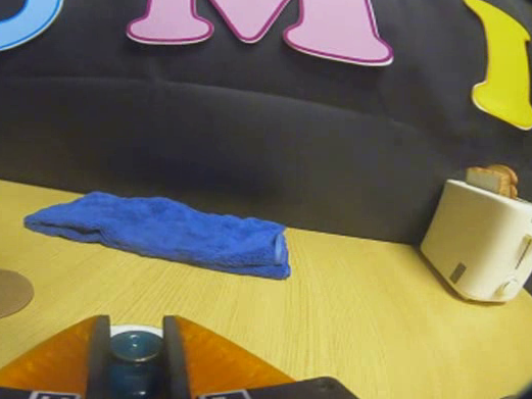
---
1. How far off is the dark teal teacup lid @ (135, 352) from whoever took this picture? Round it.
Depth: 11 centimetres.
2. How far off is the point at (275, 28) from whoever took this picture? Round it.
Roughly 42 centimetres from the viewpoint.
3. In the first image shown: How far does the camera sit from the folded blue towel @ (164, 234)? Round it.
Depth: 42 centimetres.
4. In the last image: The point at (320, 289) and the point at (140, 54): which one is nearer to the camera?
The point at (320, 289), it seems.
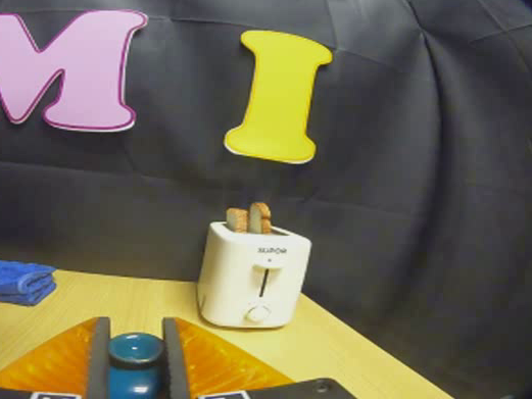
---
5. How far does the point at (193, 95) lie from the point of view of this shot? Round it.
55 centimetres from the camera.
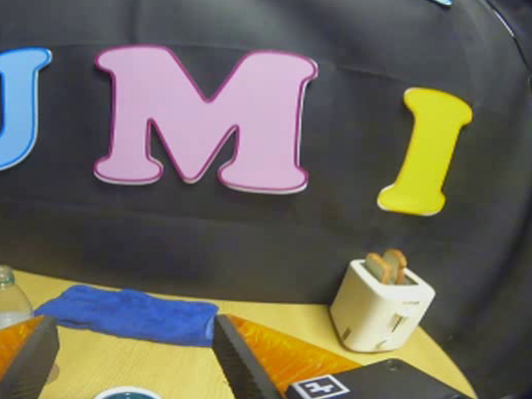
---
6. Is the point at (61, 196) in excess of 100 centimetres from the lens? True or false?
false
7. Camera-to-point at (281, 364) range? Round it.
I'd say 10 centimetres.
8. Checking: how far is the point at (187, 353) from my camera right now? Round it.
50 centimetres from the camera.
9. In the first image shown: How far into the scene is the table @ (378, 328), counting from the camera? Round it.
The depth is 30 centimetres.
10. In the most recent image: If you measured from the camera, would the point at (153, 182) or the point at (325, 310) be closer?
The point at (153, 182) is closer.
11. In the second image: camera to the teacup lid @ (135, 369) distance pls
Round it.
Around 10 centimetres.
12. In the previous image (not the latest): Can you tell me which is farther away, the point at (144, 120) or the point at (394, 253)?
The point at (394, 253) is deeper.
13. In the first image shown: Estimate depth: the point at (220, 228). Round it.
47 centimetres from the camera.
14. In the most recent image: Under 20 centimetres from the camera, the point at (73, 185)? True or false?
false
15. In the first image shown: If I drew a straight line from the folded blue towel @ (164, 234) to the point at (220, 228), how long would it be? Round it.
Looks like 9 centimetres.
